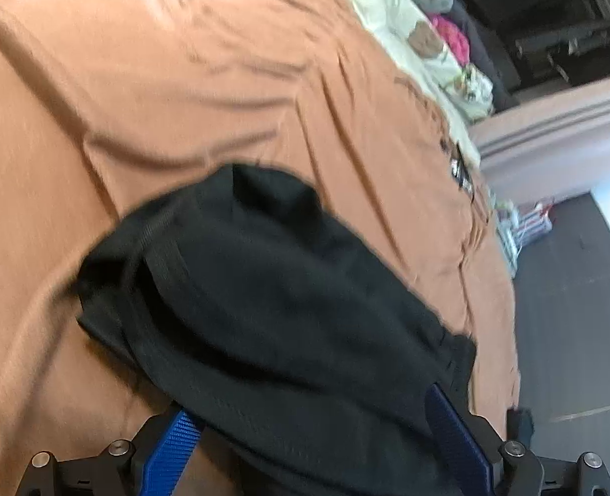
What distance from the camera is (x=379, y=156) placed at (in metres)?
0.344

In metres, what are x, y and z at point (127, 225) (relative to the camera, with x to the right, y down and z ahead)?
(-0.069, -0.011, 0.107)

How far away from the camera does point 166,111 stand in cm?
15.4

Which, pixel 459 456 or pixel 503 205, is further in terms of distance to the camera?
pixel 503 205

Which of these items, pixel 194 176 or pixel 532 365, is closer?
pixel 194 176

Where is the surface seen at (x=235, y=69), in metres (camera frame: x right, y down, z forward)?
(-0.058, -0.150, 0.219)

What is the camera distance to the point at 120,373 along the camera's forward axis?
3.83 inches

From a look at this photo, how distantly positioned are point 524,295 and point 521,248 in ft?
1.039

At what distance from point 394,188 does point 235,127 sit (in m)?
0.209

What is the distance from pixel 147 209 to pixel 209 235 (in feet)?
0.105

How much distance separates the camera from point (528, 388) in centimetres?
107.4

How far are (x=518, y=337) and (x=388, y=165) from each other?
1467mm

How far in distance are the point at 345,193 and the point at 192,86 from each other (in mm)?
156

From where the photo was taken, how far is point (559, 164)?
1215 millimetres

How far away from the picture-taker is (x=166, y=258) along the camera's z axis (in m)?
0.103

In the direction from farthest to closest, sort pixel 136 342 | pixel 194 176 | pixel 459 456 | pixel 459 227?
pixel 459 227 → pixel 194 176 → pixel 136 342 → pixel 459 456

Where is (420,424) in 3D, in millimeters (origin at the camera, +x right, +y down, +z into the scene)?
(64, 94, 139)

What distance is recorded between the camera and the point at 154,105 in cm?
14.9

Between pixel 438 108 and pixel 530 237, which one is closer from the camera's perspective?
pixel 438 108

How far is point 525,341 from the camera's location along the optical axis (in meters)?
1.226

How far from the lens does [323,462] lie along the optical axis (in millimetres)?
109

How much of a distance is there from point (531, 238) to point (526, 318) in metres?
0.500

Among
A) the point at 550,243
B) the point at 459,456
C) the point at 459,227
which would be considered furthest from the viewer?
the point at 550,243
